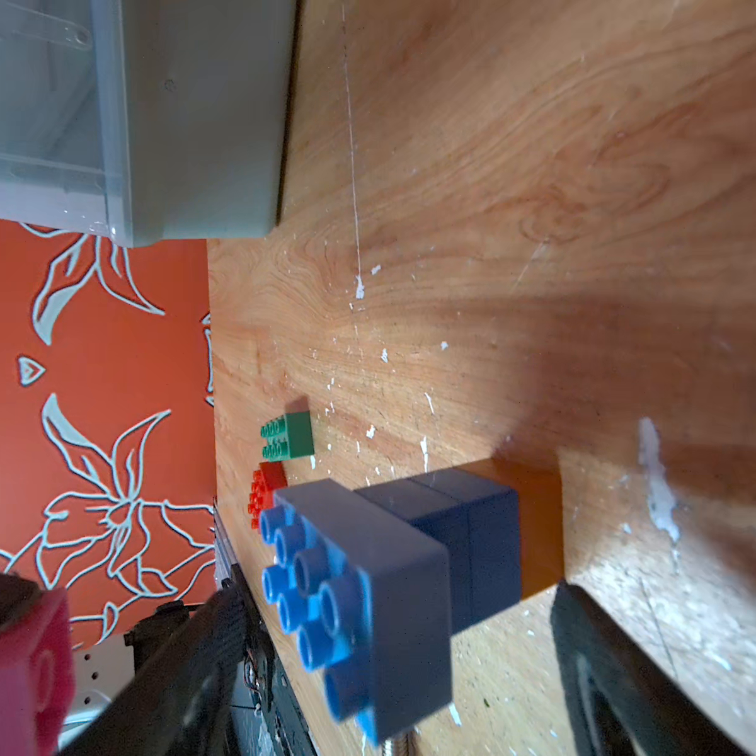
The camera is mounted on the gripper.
With only the camera's flash lighting them and equally reflective surfaces, which should I tell someone will look brighter, the wide blue lego brick located at (356, 578) or the green brick located at (285, 434)?

The wide blue lego brick.

If the gripper must move toward the green brick located at (285, 434), should it shift right or left in the camera image?

Left.

To get farther from the green brick located at (285, 434), which way should the gripper slide sideways in the camera's view, right or left?

Right.

